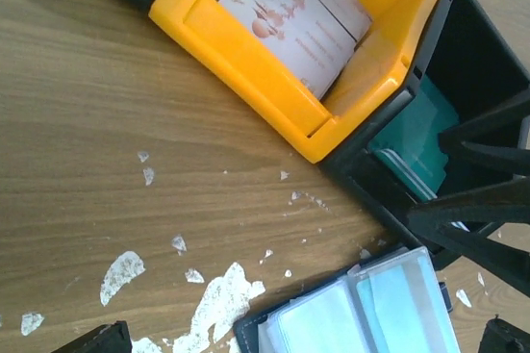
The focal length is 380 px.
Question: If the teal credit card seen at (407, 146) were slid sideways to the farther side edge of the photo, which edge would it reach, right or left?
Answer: left

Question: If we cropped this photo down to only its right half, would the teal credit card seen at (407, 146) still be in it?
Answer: yes

